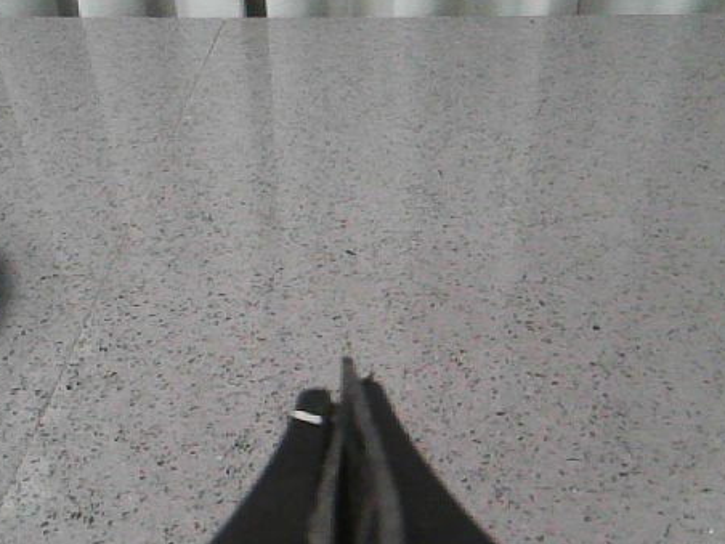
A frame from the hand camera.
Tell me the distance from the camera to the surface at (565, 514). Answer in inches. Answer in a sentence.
Seen from the camera, the surface at (565, 514) lies at a depth of 11.3 in.
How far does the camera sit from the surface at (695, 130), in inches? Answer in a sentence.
From the viewpoint of this photo, the surface at (695, 130) is 20.3 in away.
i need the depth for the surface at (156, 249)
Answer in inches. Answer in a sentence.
The range from the camera to the surface at (156, 249) is 16.2 in.
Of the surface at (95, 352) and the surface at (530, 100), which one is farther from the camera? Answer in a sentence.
Depth comparison of the surface at (530, 100) and the surface at (95, 352): the farther is the surface at (530, 100).
